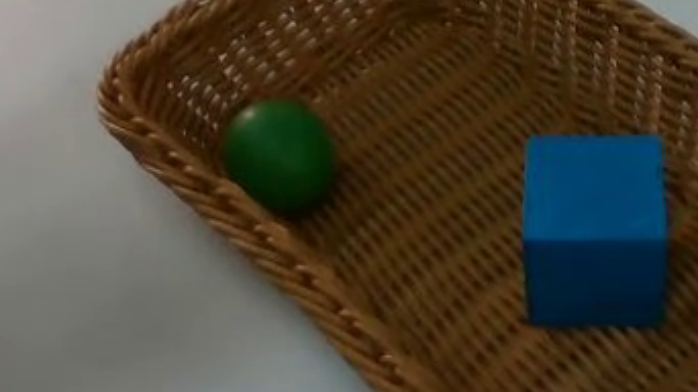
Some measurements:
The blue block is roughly 4.8 cm across.
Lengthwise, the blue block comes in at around 6.8 cm.
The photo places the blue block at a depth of 43.3 cm.
